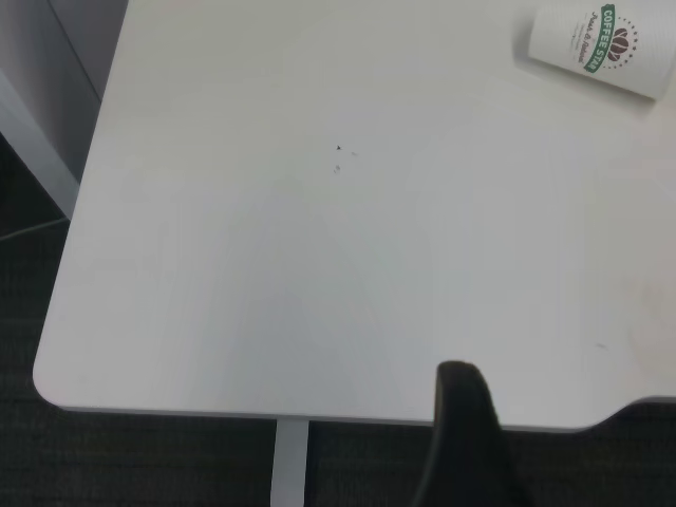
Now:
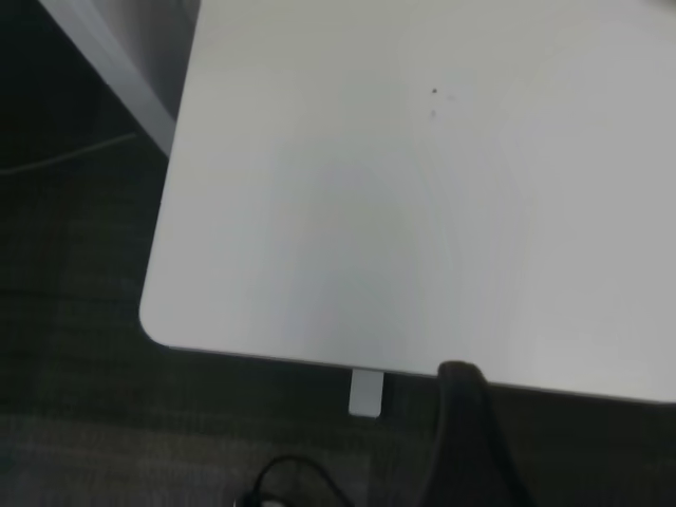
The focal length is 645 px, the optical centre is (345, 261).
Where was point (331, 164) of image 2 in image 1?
[241, 216]
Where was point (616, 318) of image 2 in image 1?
[524, 354]
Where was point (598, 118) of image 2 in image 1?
[493, 171]
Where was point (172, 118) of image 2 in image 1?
[77, 181]
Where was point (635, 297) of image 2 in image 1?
[540, 333]
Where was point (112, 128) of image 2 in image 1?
[19, 218]
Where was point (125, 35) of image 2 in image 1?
[29, 95]
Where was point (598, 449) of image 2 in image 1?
out of view
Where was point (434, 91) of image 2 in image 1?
[340, 147]
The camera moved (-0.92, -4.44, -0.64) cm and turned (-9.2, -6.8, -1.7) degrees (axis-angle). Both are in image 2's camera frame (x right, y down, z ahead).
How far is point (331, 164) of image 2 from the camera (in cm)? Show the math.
Same point in image 1: (241, 216)
Lens distortion: small
Without the rotation = (241, 216) rotated by (9.2, 6.8, 1.7) degrees = (320, 109)
Disparity in y = 109 - 164 = -55 px
Pixels from centre = 109 - 261 = -152 px
Depth = (focal length * move down - pixels from centre * move ahead) / disparity = (645 * (-4.44) - (-152) * (-0.64)) / (-55) = (-2863.8 - 97.28) / (-55) = -2961.08 / (-55) = 53.8 cm
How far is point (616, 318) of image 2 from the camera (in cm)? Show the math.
Same point in image 1: (524, 354)
Lens distortion: small
Without the rotation = (524, 354) rotated by (9.2, 6.8, 1.7) degrees = (606, 258)
Disparity in y = 258 - 318 = -60 px
Pixels from centre = 258 - 261 = -3 px
Depth = (focal length * move down - pixels from centre * move ahead) / disparity = (645 * (-4.44) - (-3) * (-0.64)) / (-60) = (-2863.8 - 1.92) / (-60) = -2865.72 / (-60) = 47.8 cm
